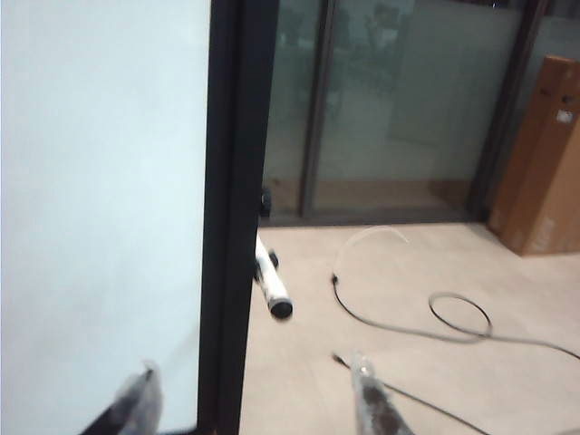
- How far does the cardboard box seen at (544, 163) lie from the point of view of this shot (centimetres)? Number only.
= 215.5
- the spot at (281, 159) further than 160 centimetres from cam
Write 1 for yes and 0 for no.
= 1
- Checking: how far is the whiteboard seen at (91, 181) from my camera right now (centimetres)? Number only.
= 25.6
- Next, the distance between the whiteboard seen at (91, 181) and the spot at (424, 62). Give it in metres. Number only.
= 2.063
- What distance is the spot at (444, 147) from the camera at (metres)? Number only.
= 2.298
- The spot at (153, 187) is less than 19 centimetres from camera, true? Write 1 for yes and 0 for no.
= 0
